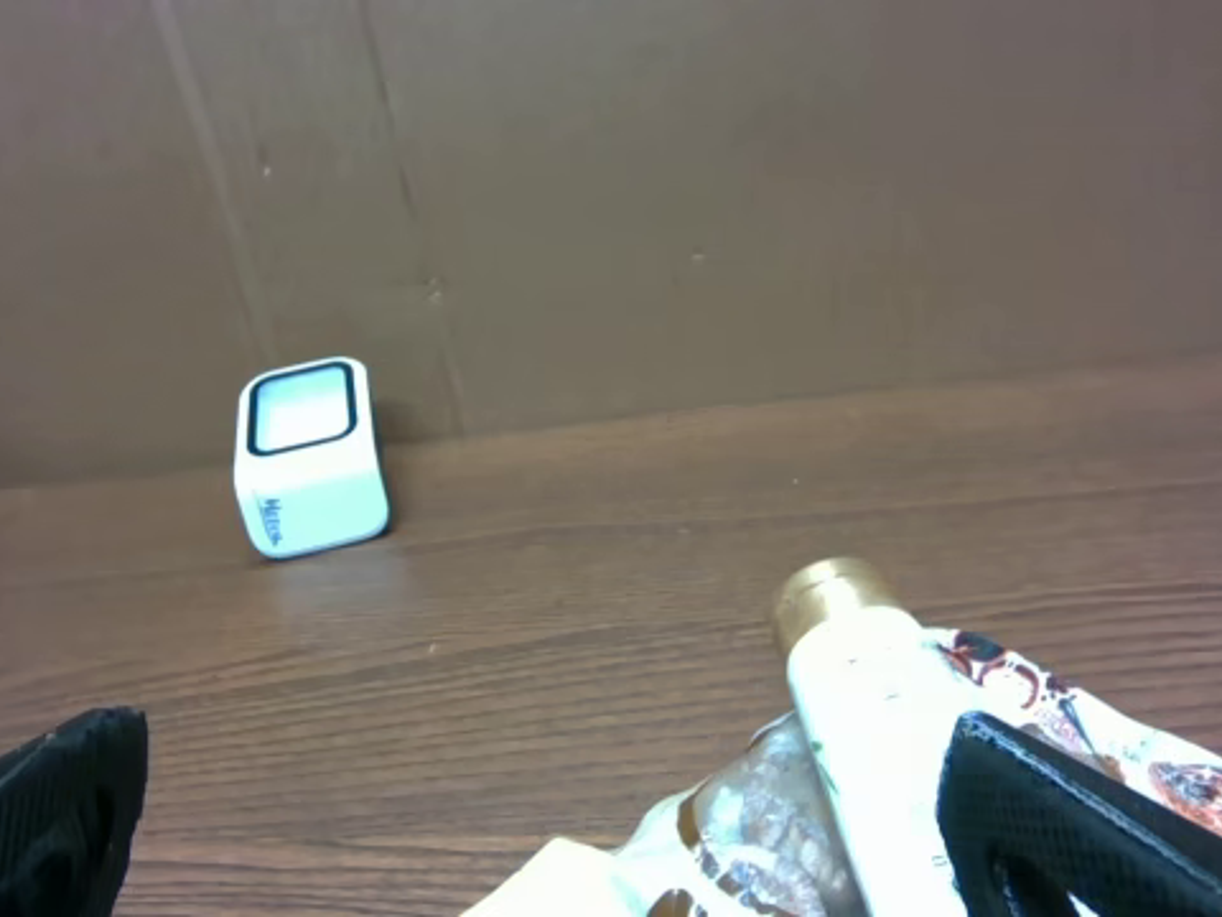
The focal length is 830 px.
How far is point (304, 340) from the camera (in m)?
0.64
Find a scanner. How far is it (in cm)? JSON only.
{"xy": [314, 459], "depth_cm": 51.1}
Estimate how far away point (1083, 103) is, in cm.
50.0
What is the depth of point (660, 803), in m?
0.29
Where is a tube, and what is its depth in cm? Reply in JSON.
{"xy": [879, 727], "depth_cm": 24.7}
